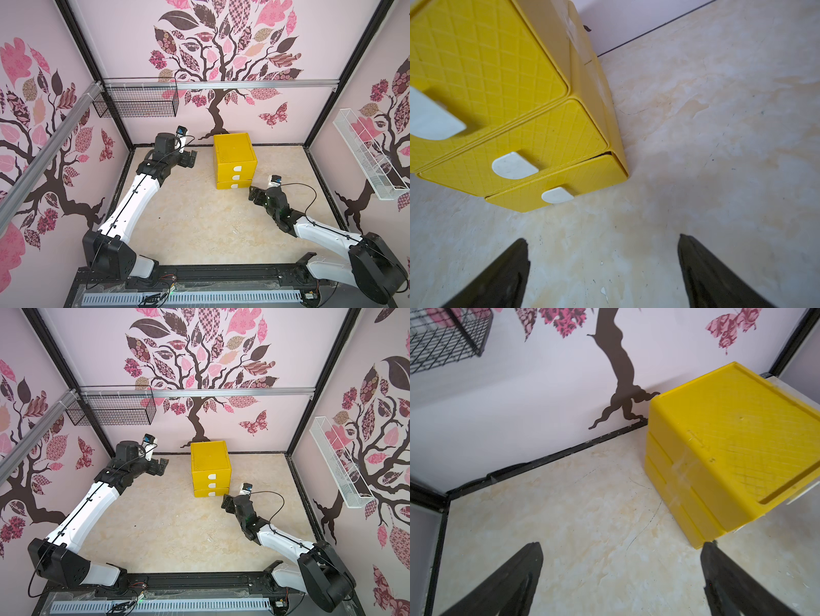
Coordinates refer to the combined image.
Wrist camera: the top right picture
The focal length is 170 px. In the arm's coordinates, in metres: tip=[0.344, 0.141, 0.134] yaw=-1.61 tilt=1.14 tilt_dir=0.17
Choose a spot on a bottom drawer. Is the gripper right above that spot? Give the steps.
Bottom drawer: at (564, 176)
Going straight down, the gripper lands at: (652, 264)
Gap right in the picture ≈ -0.077 m
Gap up in the picture ≈ 0.081 m
Picture right, in the arm's axes = (cos(yaw), sin(yaw)) = (cos(-1.61), sin(-1.61)) = (-0.039, -0.999)
Picture up, in the arm's axes = (-sin(yaw), cos(yaw)) = (0.999, -0.039)
Move = gap right × picture right + gap up × picture up = -0.077 × (-0.039, -0.999) + 0.081 × (0.999, -0.039) = (0.084, 0.074) m
Goal = tip + move = (0.344, 0.141) + (0.084, 0.074) = (0.428, 0.215) m
Length of the move = √(0.084² + 0.074²) = 0.112 m
Lined up (within 0.02 m)? 0.112 ≥ 0.02, so no
